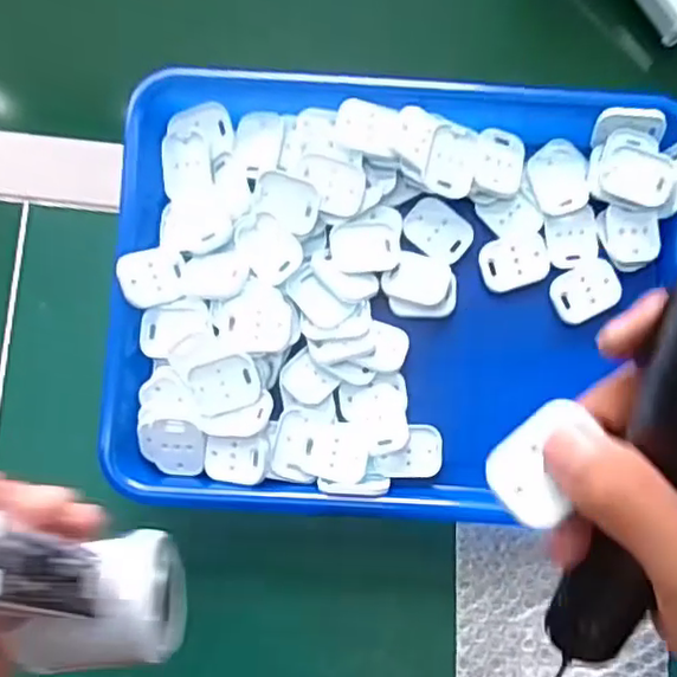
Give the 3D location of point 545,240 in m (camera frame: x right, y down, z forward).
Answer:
(0.124, -0.056, 0.429)

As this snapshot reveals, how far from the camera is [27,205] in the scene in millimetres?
470

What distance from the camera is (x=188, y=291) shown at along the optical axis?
17.01 inches

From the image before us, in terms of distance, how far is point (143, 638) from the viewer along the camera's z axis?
297 mm

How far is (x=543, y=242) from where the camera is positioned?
1.408ft

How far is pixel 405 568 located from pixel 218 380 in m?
0.16

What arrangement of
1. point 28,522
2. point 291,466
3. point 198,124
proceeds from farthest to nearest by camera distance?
point 198,124
point 291,466
point 28,522

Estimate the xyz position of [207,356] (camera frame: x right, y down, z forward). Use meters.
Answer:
(-0.072, 0.013, 0.415)

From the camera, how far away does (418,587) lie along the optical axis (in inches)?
15.98

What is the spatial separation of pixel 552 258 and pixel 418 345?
9.4 centimetres

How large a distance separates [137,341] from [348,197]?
0.482 feet

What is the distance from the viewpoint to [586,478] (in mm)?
205

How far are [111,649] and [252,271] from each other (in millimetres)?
220

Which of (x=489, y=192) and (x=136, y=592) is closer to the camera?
(x=136, y=592)

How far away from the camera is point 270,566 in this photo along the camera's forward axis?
437 millimetres

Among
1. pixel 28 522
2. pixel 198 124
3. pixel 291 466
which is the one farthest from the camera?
pixel 198 124

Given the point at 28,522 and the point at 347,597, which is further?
the point at 347,597

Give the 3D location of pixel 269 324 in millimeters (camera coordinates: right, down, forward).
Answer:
(-37, -5, 416)

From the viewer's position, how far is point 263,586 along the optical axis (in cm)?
43.2

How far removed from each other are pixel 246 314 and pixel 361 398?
0.263 ft

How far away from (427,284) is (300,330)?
0.08 m

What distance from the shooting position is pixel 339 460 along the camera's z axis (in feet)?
1.32
